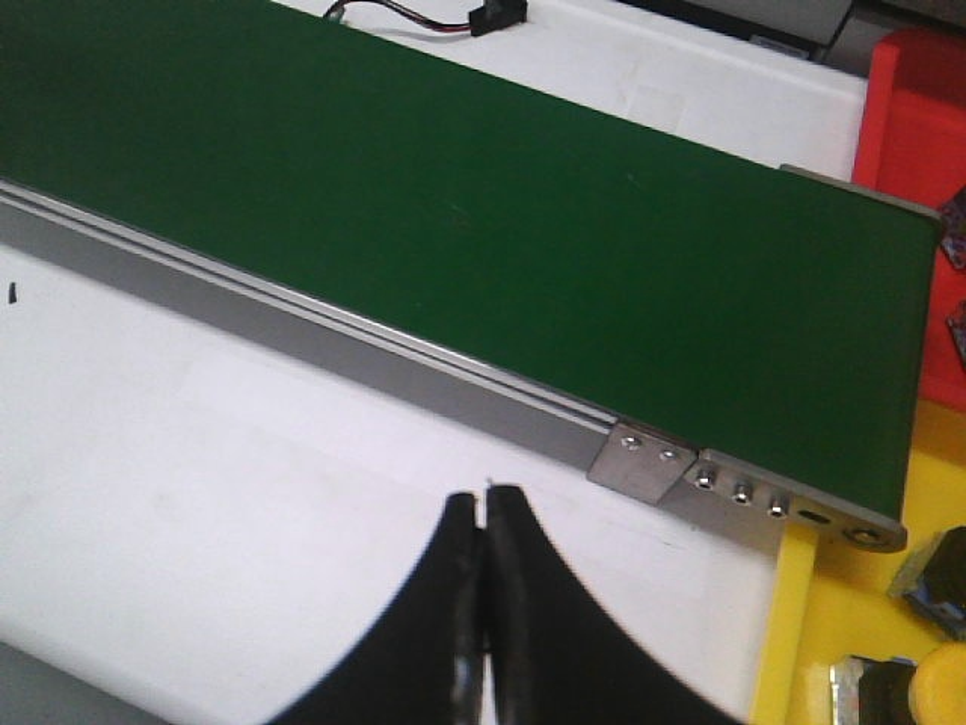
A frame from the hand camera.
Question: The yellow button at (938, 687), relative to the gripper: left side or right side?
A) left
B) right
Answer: B) right

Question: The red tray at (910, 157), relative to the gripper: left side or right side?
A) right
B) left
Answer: A) right

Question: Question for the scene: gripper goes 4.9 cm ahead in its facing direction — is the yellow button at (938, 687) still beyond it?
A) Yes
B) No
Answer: A) Yes

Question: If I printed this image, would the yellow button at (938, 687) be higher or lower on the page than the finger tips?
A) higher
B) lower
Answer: B) lower

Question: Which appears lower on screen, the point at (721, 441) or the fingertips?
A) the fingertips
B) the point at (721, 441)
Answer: A) the fingertips

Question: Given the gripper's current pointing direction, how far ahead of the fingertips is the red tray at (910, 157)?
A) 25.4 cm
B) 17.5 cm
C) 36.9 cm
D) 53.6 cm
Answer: C) 36.9 cm

